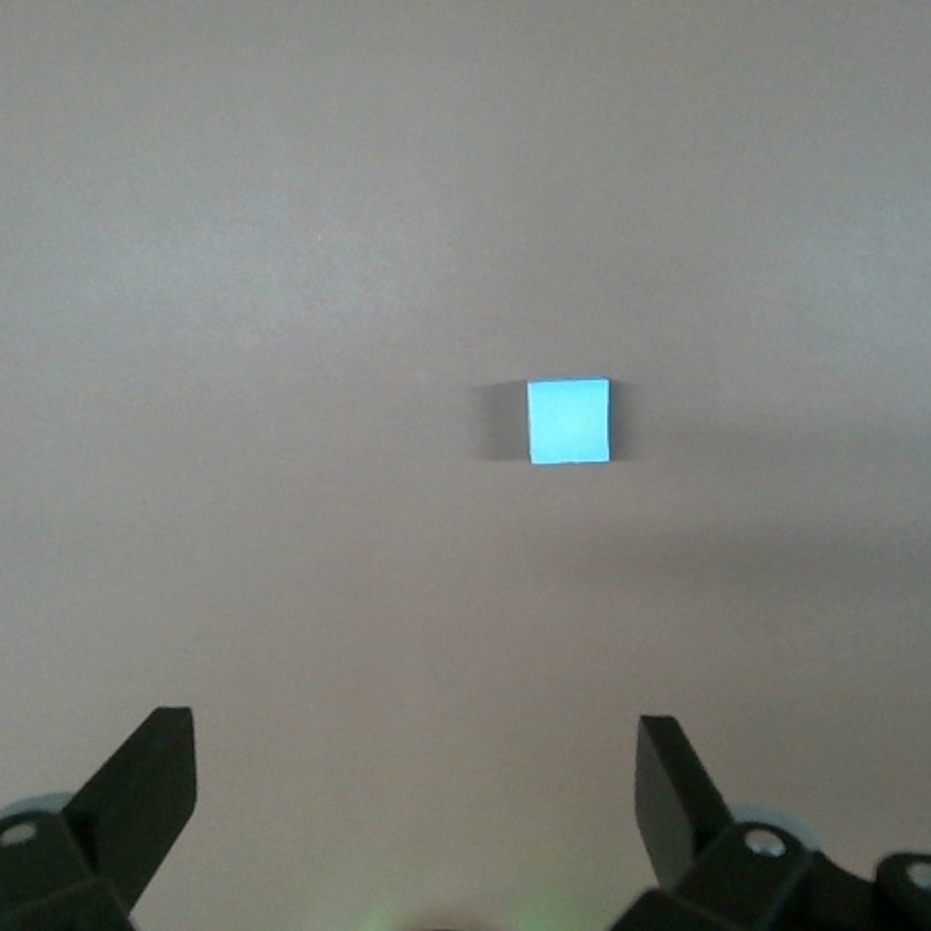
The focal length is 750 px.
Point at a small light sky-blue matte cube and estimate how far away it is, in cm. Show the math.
Pixel: (567, 412)
Edge pixels: (567, 381), (570, 463)
Size in pixels = sqrt((570 - 567)^2 + (463 - 381)^2) = 82 px
Physical size: about 6.1 cm
Distance = focal length * physical size / size in pixels = 750 * 6.1 / 82 = 55.8 cm
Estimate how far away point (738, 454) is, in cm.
61.8
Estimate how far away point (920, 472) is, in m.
0.612
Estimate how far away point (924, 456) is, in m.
0.610
